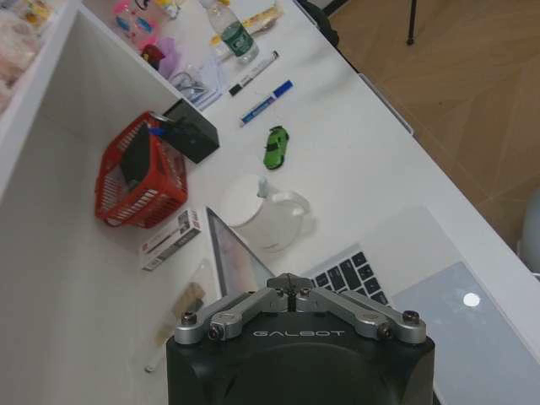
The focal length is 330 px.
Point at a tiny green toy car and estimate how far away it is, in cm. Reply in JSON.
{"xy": [278, 138], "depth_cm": 59.9}
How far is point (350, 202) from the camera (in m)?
0.474
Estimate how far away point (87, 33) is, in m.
0.630
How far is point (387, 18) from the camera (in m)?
1.771
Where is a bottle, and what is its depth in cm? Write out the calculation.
Location: (225, 24)
Endpoints: (219, 35), (238, 20)
Apparent size = sqrt((238 - 219)**2 + (35 - 20)**2) = 24 px
True size ~ 5.6 cm
Distance from the camera = focal length * true size / apparent size = 330 * 5.6 / 24 = 77.0 cm
